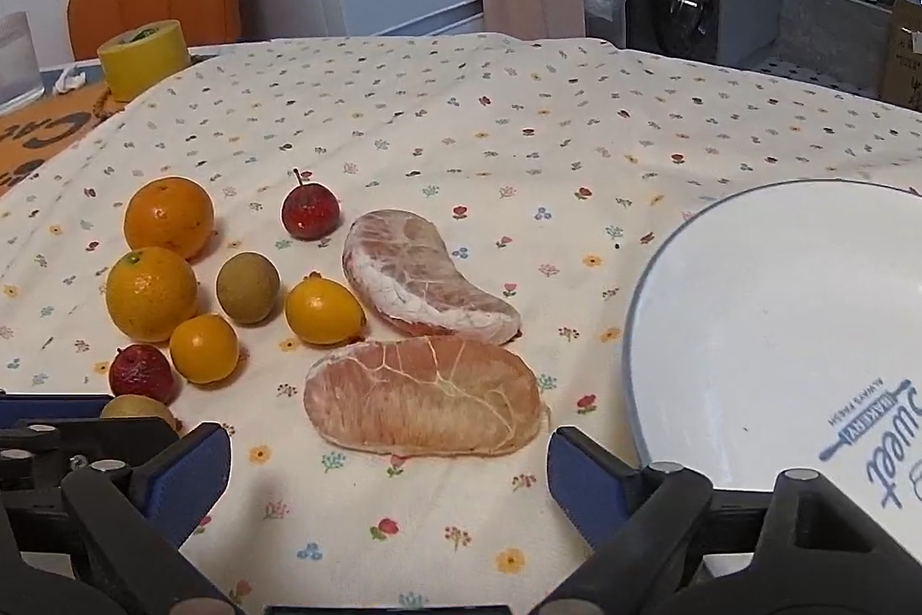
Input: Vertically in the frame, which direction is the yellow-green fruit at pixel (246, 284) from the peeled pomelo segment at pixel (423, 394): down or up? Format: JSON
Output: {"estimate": "up"}
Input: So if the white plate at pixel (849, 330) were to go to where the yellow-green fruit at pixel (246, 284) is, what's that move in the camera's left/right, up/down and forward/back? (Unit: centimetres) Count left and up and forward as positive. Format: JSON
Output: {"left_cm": 22.0, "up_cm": 1.6, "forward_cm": 5.7}
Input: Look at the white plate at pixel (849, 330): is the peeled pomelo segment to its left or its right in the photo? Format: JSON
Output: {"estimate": "left"}
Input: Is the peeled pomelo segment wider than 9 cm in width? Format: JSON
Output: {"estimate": false}
